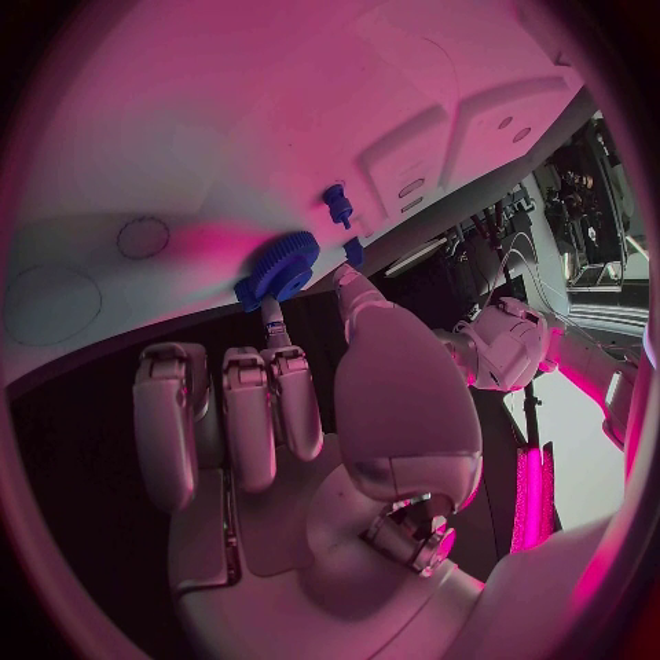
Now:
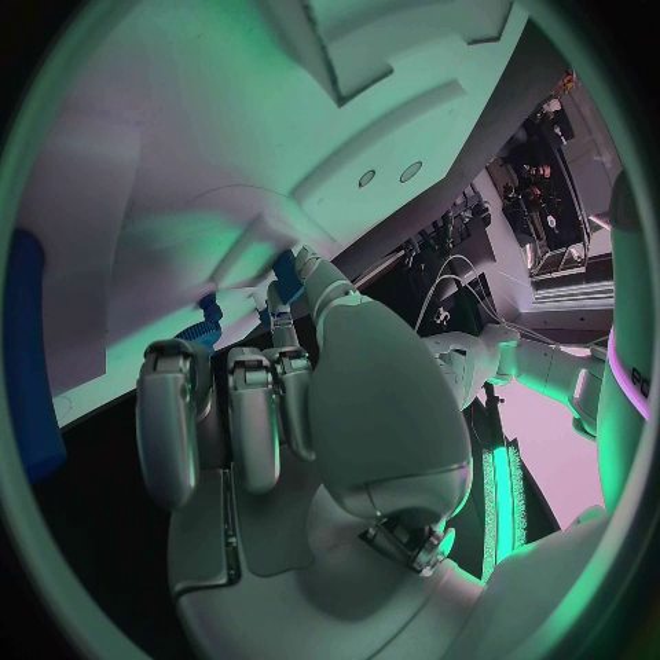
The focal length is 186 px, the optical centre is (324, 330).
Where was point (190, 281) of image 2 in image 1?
[356, 139]
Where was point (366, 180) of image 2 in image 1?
[500, 125]
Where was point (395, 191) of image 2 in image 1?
[501, 150]
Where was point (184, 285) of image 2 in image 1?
[348, 141]
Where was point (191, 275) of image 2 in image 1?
[362, 131]
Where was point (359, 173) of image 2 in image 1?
[503, 116]
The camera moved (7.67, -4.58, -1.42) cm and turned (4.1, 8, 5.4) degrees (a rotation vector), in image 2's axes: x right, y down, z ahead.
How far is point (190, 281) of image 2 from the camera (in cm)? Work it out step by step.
Same point in image 1: (356, 139)
Lens distortion: too large to triangulate
Estimated depth ≈ 9.1 cm
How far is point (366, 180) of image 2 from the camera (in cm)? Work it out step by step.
Same point in image 1: (500, 125)
Lens distortion: too large to triangulate
Estimated depth ≈ 10.2 cm
